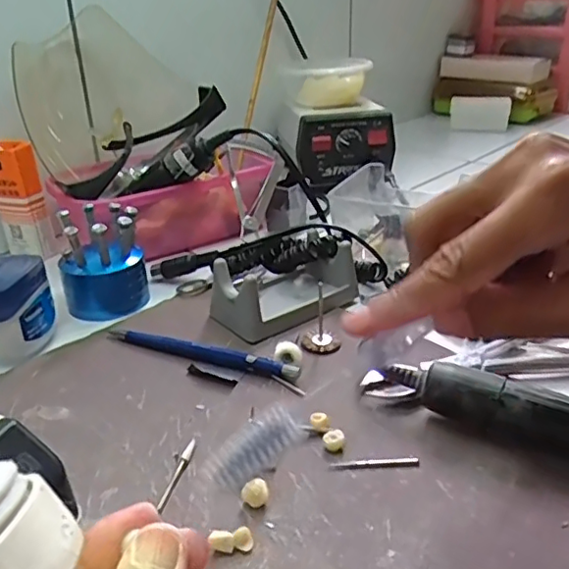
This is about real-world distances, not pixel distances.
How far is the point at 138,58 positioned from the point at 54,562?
0.52 metres

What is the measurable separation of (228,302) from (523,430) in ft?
0.64

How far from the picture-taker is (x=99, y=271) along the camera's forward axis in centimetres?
41.1

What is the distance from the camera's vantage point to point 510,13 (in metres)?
1.01

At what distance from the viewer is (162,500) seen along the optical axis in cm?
27.0

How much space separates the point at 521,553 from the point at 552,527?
21 mm

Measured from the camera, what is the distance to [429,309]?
216 millimetres

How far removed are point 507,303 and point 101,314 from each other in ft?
0.98

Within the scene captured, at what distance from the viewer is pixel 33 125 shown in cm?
47.7

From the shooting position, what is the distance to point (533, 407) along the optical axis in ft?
0.91

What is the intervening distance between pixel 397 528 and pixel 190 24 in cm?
62.5

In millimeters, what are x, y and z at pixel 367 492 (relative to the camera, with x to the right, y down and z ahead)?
(37, 94, 268)

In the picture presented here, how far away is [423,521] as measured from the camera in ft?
0.83

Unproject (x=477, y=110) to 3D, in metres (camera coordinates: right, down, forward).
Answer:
(0.281, -0.254, 0.870)

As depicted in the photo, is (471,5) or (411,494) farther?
(471,5)

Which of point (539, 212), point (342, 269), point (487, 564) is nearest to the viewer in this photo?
point (539, 212)

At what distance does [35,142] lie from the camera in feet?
1.58

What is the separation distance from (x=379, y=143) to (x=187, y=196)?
0.761 feet

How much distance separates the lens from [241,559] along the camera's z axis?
0.783 ft

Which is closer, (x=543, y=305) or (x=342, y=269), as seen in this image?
(x=543, y=305)

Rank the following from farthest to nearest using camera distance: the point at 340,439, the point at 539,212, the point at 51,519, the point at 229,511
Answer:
the point at 340,439, the point at 229,511, the point at 539,212, the point at 51,519

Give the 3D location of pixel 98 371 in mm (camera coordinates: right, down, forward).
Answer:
(-113, 53, 364)

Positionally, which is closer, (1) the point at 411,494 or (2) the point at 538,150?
(2) the point at 538,150
